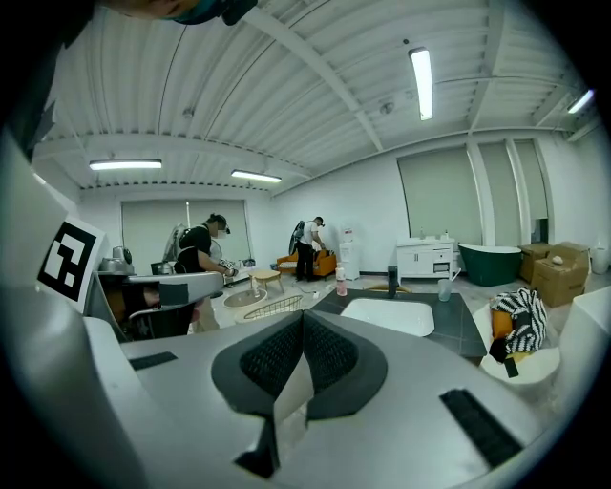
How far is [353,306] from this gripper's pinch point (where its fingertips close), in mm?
798

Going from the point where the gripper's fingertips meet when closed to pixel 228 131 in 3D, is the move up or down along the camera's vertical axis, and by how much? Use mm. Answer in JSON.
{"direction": "up", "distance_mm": 1697}

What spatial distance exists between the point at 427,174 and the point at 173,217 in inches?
233.07

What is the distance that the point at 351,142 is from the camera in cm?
246.9

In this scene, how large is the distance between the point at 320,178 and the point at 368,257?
7.881 ft

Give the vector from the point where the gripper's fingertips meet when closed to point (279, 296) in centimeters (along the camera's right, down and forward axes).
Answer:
(-51.0, 101.0, 255.8)

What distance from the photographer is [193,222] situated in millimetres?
3346

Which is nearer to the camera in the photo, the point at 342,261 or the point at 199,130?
the point at 199,130

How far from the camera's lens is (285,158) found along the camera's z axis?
2.850 m

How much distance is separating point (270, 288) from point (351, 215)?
2.532 metres

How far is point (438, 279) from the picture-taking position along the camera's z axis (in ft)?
6.854

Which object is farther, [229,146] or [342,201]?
[342,201]

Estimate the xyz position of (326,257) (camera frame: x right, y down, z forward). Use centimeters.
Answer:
(48.8, 38.3, 346.8)

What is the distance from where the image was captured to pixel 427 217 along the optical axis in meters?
2.317

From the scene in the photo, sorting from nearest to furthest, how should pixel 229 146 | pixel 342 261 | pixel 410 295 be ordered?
pixel 410 295
pixel 229 146
pixel 342 261

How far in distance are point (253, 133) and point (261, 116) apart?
386 mm

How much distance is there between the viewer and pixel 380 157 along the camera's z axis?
267.3 cm

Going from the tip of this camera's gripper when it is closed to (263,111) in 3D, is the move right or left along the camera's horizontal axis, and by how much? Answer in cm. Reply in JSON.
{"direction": "left", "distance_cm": 54.5}

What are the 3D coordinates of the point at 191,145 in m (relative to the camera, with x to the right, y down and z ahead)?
(-1.704, -1.430, 1.568)

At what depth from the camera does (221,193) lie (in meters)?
3.729

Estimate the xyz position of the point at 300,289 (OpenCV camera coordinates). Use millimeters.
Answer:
(-118, 996, 2887)

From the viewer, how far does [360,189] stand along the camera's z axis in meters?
3.086

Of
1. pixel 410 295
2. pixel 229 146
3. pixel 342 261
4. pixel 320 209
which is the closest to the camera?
pixel 410 295

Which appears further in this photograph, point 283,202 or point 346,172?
point 283,202

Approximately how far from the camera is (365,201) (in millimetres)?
3069

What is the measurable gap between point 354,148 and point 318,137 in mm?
956

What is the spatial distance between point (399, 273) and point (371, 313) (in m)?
2.118
